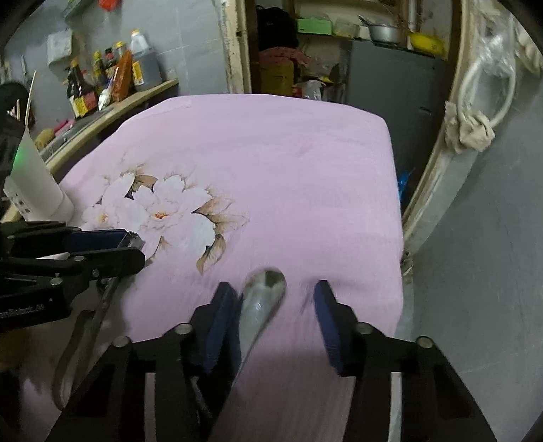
- Tell me how far into the scene the steel spoon @ (260,305) sits, measured from the camera.
(a) 0.20 metres
(b) 0.11 metres
(c) 0.06 metres
(d) 0.03 metres
- (b) 0.11 metres
- Let me know the depth of the wooden shelf @ (141,96).
(a) 0.75 metres
(b) 0.50 metres
- (b) 0.50 metres
- The spot at pixel (334,325) is how far from the camera?
(a) 0.16 metres
(b) 0.08 metres
- (b) 0.08 metres
- How far is the spot at pixel (173,207) from me, looking through this camera?
(a) 0.17 metres
(b) 0.08 metres
- (a) 0.17 metres
- farther from camera: the spot at pixel (238,157) or the spot at pixel (142,202)?
(a) the spot at pixel (142,202)
(b) the spot at pixel (238,157)
- (b) the spot at pixel (238,157)
- Need depth of the spot at pixel (211,174) from the camera.
(a) 0.09 metres
(b) 0.19 metres
- (b) 0.19 metres
- Distance, the spot at pixel (173,207) to the wooden shelf @ (141,96)?
(a) 0.59 metres
(b) 5.79 metres
(c) 2.71 metres
(d) 1.27 metres
- (a) 0.59 metres
- How far away from the viewer does the spot at pixel (204,294) sit?
(a) 0.12 metres
(b) 0.07 metres
(c) 0.04 metres
- (a) 0.12 metres
